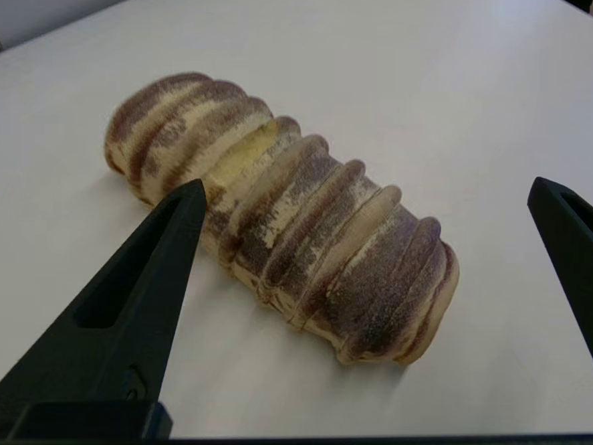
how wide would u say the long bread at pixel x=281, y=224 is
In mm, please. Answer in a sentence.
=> The long bread at pixel x=281, y=224 has a width of 60 millimeters.
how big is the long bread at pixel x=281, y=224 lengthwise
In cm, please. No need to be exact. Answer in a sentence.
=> A ruler laid along the long bread at pixel x=281, y=224 would read about 15 centimeters.
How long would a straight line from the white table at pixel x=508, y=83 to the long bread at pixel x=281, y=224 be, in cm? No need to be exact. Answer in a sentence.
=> The white table at pixel x=508, y=83 and the long bread at pixel x=281, y=224 sit about 22 centimeters from each other.
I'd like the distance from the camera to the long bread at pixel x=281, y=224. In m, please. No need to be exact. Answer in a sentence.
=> The camera sees the long bread at pixel x=281, y=224 at a depth of 0.15 meters.
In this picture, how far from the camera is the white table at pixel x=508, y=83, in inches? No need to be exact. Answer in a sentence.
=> Relative to the camera, the white table at pixel x=508, y=83 sits at a depth of 12 inches.
